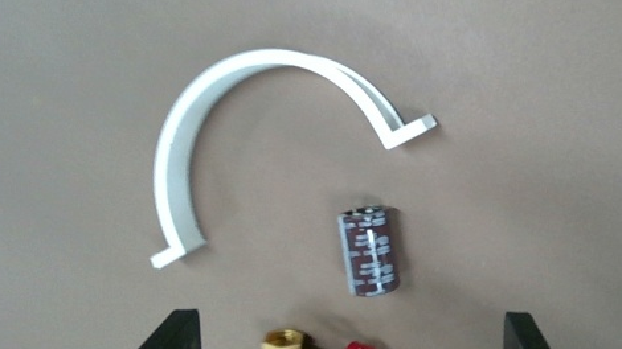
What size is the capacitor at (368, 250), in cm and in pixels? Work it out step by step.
Real span ≈ 4.9 cm
Opposite edges: (363, 208), (374, 296)
Span in pixels = √((374 − 363)² + (296 − 208)²) = 89 px
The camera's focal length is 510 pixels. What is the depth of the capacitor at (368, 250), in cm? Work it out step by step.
Depth = focal length × real span / span in pixels = 510 × 4.9 / 89 = 28.1 cm
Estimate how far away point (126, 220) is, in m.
0.357
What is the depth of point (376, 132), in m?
0.305
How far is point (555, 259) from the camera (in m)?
0.286
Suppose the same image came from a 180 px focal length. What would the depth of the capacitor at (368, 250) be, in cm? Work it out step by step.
Depth = focal length × real span / span in pixels = 180 × 4.9 / 89 = 9.9 cm
